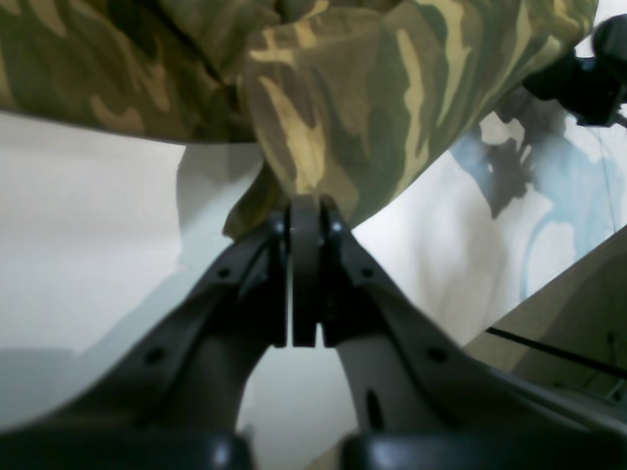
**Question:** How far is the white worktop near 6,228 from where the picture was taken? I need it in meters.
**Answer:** About 0.165 meters

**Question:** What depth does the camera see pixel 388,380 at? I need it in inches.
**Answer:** About 2.7 inches

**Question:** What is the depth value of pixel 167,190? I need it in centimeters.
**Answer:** About 19.2 centimeters

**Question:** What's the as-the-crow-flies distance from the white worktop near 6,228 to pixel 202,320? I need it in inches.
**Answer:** About 6.3 inches

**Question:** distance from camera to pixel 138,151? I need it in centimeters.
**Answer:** About 18.6 centimeters

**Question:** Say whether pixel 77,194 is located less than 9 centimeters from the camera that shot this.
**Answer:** No

